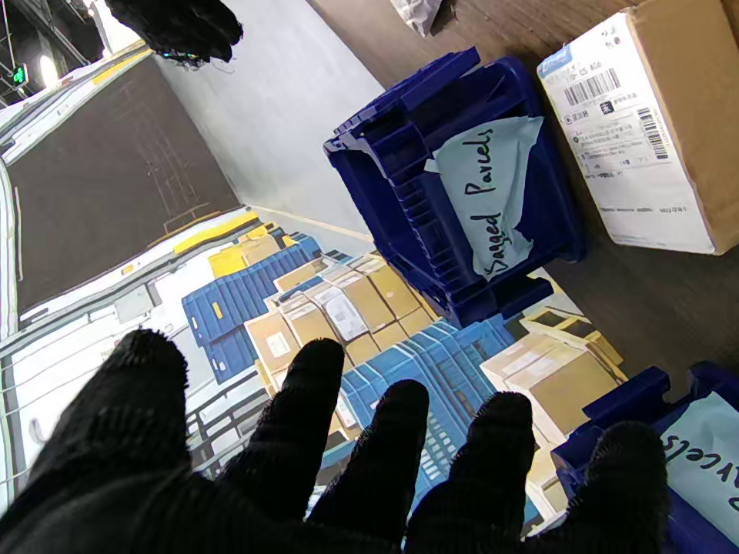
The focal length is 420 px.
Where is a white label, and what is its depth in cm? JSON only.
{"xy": [592, 75], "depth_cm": 22.0}
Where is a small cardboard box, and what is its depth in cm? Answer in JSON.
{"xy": [647, 85], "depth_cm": 19.6}
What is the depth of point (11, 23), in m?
4.069
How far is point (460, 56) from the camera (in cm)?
31.3
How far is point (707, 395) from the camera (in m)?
0.297
